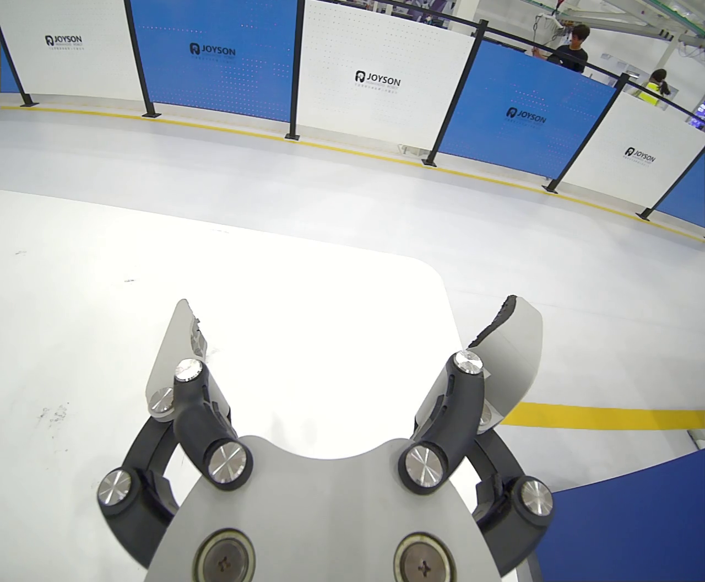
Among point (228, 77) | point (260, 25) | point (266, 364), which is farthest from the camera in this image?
point (228, 77)

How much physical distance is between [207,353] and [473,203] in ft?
7.719

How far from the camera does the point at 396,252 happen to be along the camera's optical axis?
5.008 ft

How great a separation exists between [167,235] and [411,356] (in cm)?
38.6

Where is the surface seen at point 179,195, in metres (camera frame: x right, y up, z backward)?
(-0.919, 0.538, -1.566)

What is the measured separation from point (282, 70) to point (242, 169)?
3.161ft

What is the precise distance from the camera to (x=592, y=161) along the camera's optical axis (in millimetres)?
2403

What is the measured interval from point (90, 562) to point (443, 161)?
9.914ft

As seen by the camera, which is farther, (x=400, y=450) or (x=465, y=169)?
(x=465, y=169)

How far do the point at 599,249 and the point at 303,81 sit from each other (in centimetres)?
276.0

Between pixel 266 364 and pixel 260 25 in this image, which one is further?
pixel 260 25

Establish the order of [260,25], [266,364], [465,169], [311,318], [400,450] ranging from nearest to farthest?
[400,450]
[266,364]
[311,318]
[260,25]
[465,169]

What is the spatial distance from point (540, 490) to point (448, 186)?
2.562 meters

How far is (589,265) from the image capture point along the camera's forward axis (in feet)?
5.827

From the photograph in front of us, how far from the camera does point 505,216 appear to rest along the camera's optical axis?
2.054 m

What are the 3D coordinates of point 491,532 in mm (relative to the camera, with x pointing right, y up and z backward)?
(36, -56, -57)

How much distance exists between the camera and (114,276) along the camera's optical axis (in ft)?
1.106

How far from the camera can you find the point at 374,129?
2.372 meters

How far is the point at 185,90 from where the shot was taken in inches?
85.10

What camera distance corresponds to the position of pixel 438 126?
2.327 meters

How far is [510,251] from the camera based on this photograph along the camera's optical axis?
172.5cm

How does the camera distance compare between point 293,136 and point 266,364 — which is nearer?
point 266,364

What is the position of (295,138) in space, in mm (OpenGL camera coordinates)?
(-370, 1360, -2416)
